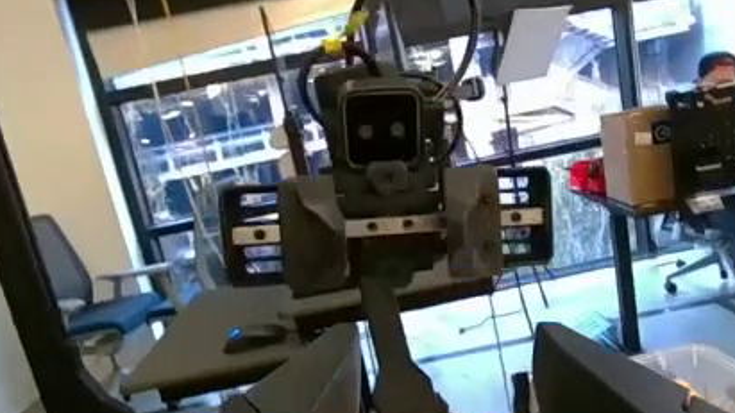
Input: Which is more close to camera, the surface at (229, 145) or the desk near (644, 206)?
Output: the desk near (644, 206)
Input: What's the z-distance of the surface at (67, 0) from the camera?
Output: 344.9 centimeters
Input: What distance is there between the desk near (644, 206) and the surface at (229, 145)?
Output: 241.2 centimeters
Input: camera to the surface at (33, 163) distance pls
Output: 339.5 centimeters
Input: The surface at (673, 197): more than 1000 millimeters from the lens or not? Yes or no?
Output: yes
